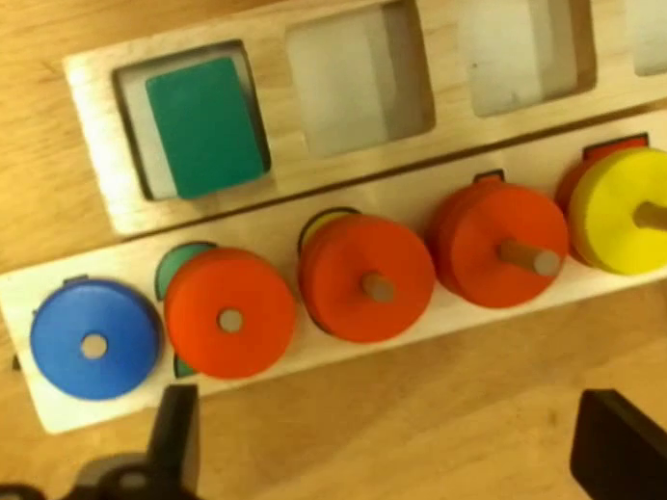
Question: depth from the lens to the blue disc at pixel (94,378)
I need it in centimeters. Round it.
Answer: 21

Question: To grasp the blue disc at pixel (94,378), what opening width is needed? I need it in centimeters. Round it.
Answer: 4

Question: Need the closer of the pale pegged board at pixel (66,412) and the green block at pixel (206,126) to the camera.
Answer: green block

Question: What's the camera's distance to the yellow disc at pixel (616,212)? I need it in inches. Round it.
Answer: 8

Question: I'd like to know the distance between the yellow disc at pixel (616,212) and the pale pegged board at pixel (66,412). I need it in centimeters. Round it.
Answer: 18

